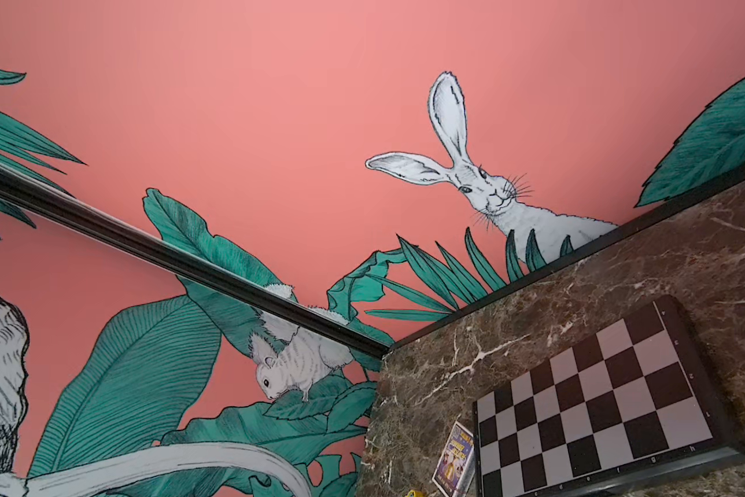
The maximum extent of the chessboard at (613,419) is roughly 0.271 m.
